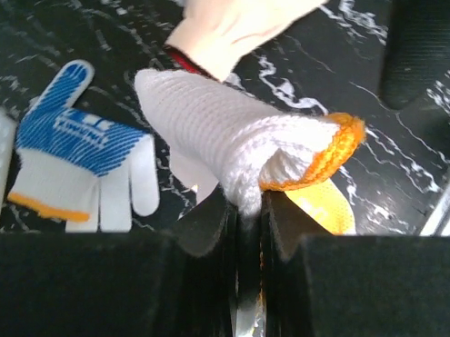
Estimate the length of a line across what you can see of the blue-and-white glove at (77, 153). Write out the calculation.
Actual size ≈ 15.6 cm
Edge pixels: (26, 114), (153, 212)
Apparent size = √((153 − 26)² + (212 − 114)²) = 160 px
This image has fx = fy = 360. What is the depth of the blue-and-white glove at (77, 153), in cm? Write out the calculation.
Depth = focal length × actual size / apparent size = 360 × 15.6 / 160 = 35.1 cm
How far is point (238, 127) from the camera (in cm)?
10.8
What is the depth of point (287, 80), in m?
0.399
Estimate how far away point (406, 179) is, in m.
0.388
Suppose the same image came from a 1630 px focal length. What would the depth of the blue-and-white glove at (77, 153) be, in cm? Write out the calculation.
Depth = focal length × actual size / apparent size = 1630 × 15.6 / 160 = 158.9 cm
